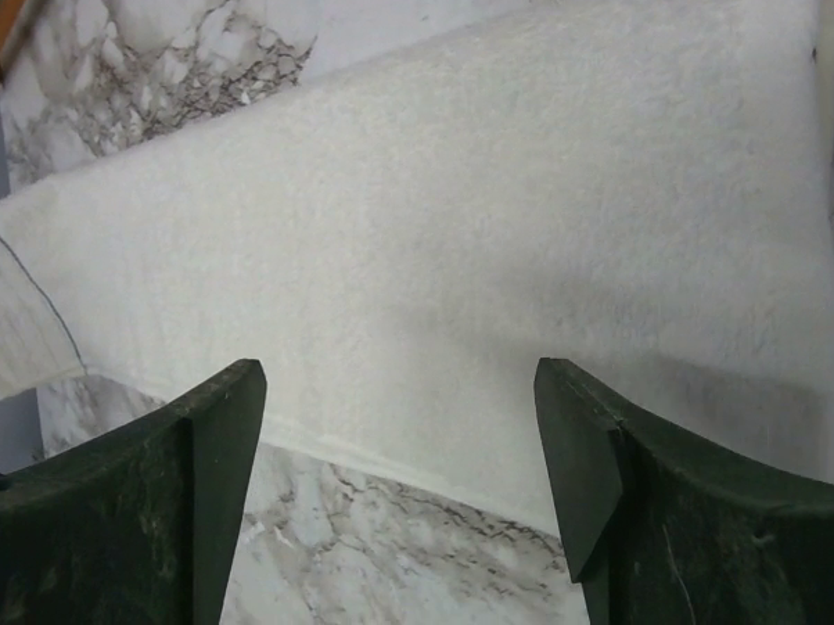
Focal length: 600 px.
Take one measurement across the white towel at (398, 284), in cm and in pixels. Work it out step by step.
True size ≈ 15.2 cm
Endpoints: (357, 68), (439, 493)
Size in the image = sqrt((439 - 357)^2 + (493 - 68)^2) = 433 px
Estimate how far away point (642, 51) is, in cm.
13.9
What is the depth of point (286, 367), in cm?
27.0
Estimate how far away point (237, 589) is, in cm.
37.0
